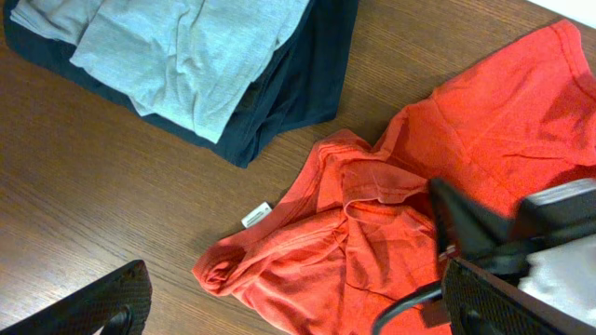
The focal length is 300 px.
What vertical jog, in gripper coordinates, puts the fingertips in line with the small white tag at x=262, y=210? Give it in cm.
It's 11 cm down in the gripper's frame.
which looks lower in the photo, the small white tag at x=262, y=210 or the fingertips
In the photo, the fingertips appear lower than the small white tag at x=262, y=210.
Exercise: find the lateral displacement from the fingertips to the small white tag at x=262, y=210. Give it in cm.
My estimate is 4 cm to the left.
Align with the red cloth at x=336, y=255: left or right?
Easy: right.
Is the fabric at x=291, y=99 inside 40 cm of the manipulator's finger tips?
Yes
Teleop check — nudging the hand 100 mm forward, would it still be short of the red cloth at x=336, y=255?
Yes
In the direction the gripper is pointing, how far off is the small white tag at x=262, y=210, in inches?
8 in or so.
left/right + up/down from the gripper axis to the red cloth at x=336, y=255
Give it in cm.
Shift 4 cm to the right and 14 cm down.
